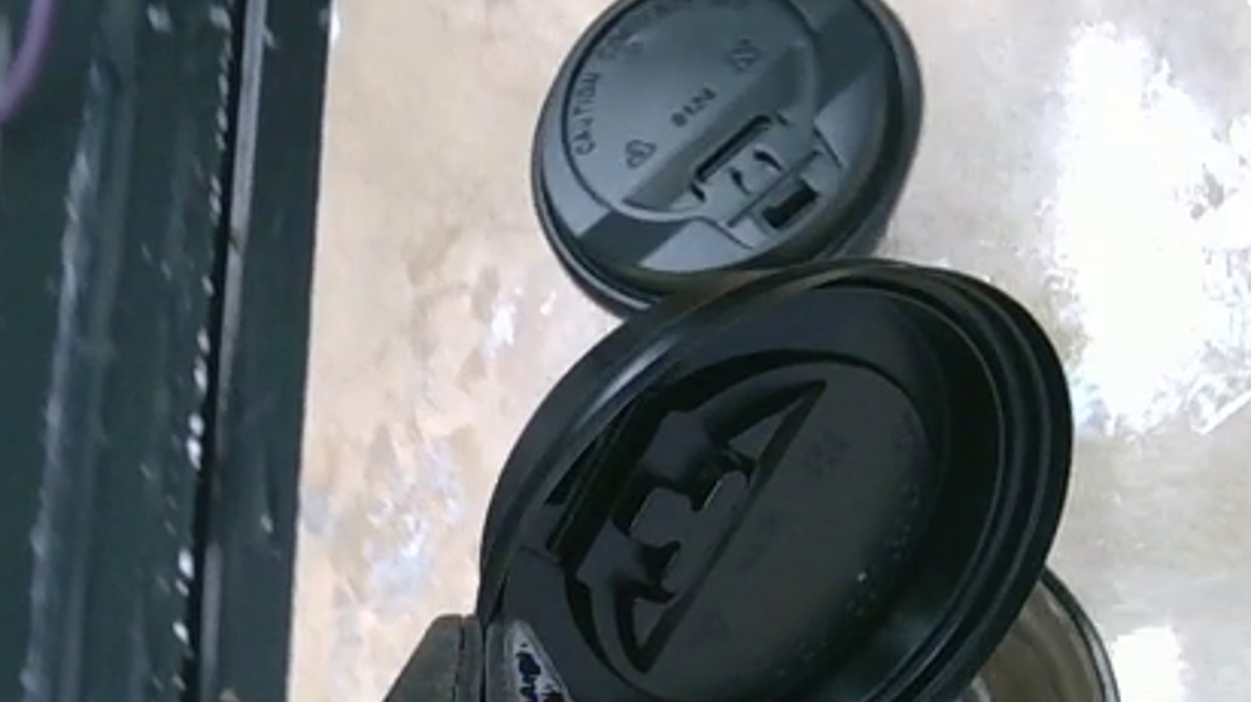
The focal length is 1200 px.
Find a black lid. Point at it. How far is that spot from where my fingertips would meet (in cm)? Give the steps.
Where the fingertips would meet: pixel (486, 646), depth ≈ 14.9 cm
Black lid: pixel (727, 126), depth ≈ 26.2 cm
Forward = object depth − fingertip depth = 26.2 − 14.9 = 11.3 cm
Right of the fingertips ≈ 5.2 cm
Down from the fingertips ≈ -10.0 cm
Straight-line distance = √(forward² + right² + down²) = √(11.3² + 5.2² + (-10.0)²) = 16.0 cm
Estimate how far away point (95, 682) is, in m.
0.421
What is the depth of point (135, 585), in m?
0.422
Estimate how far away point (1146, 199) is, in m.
0.324
